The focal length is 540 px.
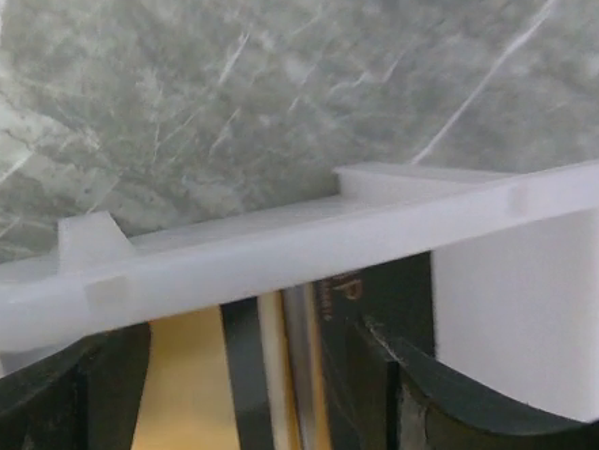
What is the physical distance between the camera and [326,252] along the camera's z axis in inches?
4.18

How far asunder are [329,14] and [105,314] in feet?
0.43

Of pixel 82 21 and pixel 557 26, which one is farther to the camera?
pixel 557 26

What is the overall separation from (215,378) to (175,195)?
0.06m

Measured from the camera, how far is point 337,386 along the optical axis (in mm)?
176

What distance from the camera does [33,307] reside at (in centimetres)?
8.5

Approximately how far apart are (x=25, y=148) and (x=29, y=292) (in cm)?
7.8

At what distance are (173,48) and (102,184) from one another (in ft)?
0.15

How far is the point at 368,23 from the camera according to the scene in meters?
0.19

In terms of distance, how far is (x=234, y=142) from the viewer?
0.567ft

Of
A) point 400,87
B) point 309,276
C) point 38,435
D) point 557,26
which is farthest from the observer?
point 557,26

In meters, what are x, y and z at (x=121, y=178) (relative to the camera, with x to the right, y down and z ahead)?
(-0.054, -0.014, 0.160)

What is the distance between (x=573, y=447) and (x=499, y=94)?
19.4cm

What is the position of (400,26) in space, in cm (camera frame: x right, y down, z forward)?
(3.5, -6.9, 19.1)

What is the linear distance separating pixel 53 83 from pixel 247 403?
0.11 meters

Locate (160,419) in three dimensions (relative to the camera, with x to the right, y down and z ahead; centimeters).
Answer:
(-4.1, 5.8, 15.4)

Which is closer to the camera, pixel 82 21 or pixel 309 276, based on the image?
pixel 309 276

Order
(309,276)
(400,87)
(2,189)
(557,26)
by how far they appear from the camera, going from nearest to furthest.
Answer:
(309,276) → (2,189) → (400,87) → (557,26)

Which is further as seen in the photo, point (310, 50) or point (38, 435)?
point (310, 50)

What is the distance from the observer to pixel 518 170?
0.22 metres

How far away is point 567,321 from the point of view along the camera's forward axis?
155 mm

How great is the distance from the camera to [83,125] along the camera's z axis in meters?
0.15

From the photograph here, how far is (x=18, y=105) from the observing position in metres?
0.14
